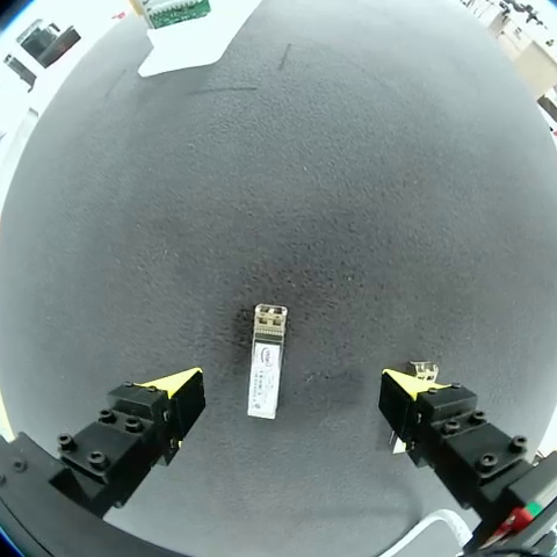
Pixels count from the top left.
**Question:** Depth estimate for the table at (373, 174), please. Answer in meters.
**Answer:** 0.119m

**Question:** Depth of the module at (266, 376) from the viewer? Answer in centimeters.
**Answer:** 10.6cm

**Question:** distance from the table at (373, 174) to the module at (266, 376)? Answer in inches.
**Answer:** 4.6in

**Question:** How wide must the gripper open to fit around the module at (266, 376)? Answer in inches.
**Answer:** 0.6in

